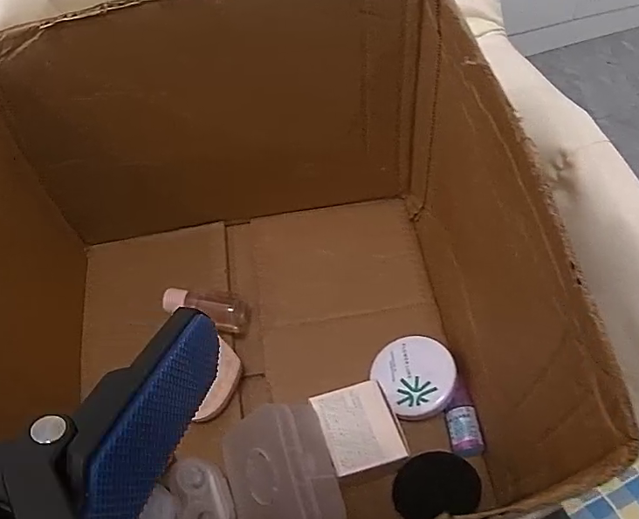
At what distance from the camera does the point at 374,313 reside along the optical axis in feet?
1.29

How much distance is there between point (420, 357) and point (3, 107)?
1.071 feet

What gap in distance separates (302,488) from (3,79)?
0.30 metres

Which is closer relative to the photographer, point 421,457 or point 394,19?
point 394,19

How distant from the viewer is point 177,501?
32.2cm

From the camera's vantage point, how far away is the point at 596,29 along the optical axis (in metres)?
1.16

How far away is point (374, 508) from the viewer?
31.7cm

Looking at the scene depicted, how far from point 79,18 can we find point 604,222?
338 millimetres

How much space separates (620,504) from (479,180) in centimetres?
20.9

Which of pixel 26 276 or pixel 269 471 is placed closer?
pixel 269 471

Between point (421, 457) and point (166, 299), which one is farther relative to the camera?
point (166, 299)

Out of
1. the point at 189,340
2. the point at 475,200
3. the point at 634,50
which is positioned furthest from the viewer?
the point at 634,50

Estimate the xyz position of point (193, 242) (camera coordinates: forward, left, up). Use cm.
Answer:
(43.6, 10.4, 1.1)

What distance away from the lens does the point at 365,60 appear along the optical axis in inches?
12.60

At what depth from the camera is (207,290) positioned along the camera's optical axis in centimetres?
40.9

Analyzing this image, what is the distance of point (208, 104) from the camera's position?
1.106 ft

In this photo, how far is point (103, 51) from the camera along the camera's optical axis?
0.29m

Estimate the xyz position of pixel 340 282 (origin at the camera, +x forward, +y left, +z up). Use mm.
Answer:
(409, -15, -17)

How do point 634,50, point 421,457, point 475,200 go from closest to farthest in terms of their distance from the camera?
point 475,200 < point 421,457 < point 634,50

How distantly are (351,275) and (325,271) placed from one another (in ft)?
0.07

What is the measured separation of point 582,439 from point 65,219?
39.9 cm

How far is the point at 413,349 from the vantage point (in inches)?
13.82

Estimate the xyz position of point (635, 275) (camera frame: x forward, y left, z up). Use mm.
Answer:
(271, -179, -15)
